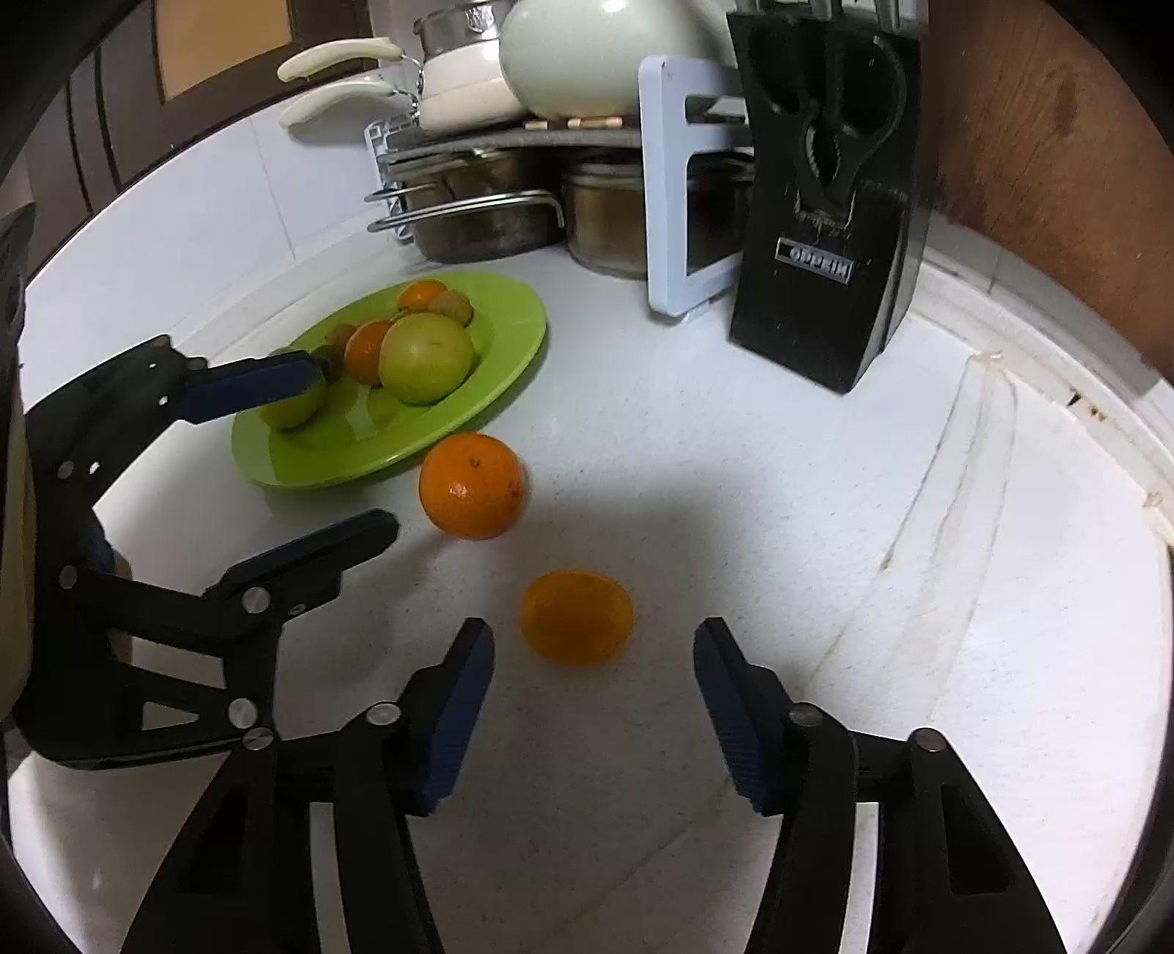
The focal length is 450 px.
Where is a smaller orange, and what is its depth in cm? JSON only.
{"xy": [360, 359], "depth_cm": 22.7}
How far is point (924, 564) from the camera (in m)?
0.154
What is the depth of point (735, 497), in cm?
18.4
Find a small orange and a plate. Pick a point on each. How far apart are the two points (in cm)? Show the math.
Small orange: pixel (470, 478), depth ≈ 15.8 cm
Plate: pixel (360, 432), depth ≈ 22.4 cm
Offset in the image plane ≈ 8.9 cm
Depth offset = 22.4 − 15.8 = 6.6 cm
Straight-line distance = √(offset in the image plane² + depth offset²) = √(8.9² + 6.6²) = 11.1 cm
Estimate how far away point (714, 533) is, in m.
0.174
